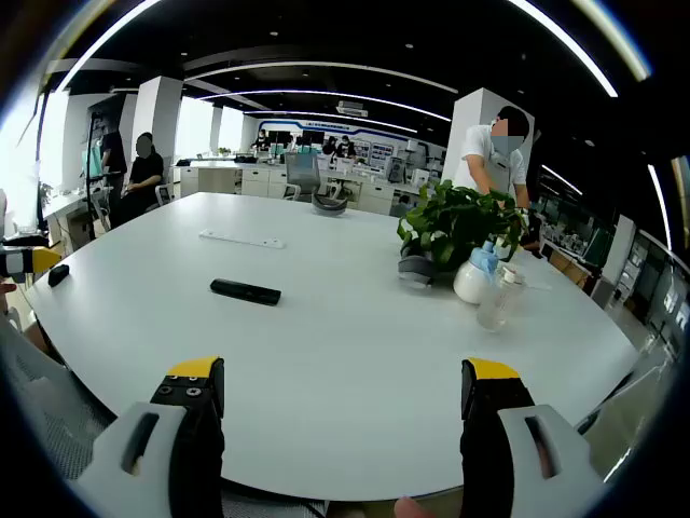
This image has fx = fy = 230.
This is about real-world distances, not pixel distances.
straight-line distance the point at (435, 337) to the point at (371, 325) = 5.0 inches
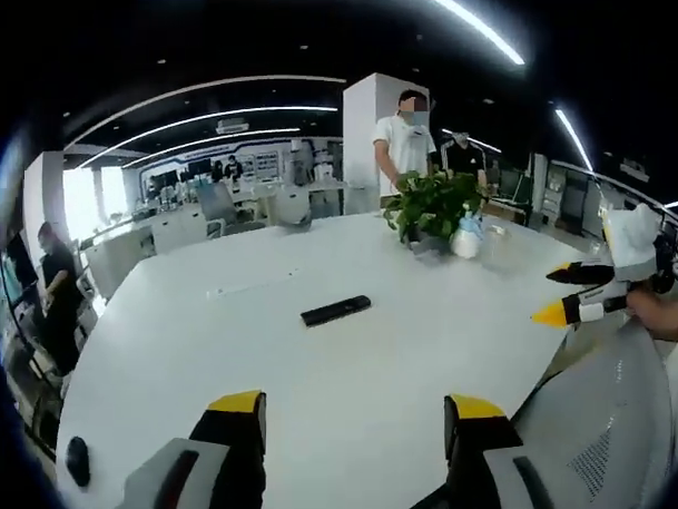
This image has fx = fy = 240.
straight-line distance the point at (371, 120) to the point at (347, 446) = 111.9 inches
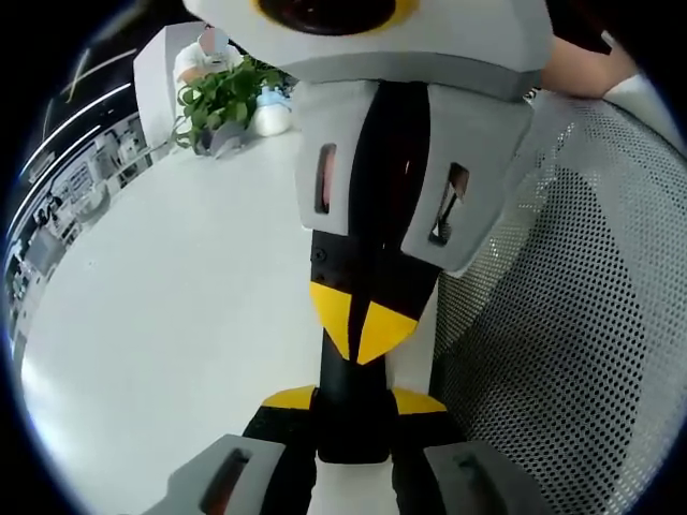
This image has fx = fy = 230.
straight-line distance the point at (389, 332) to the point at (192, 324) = 6.4 inches
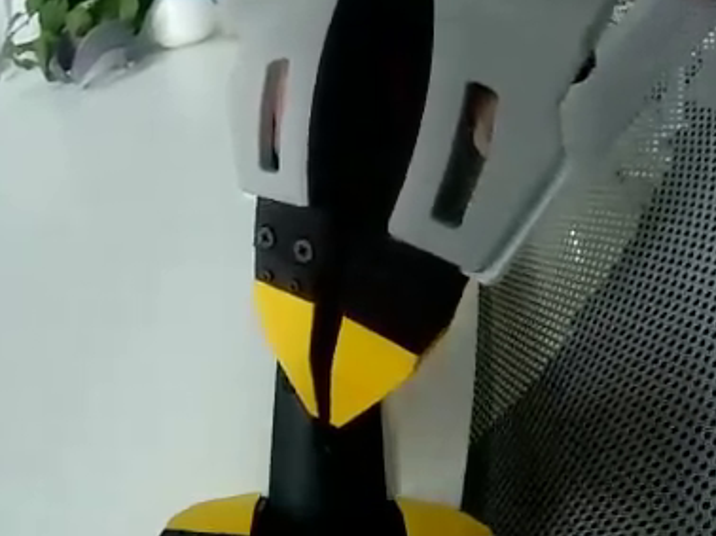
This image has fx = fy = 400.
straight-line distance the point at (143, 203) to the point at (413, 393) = 7.9 inches
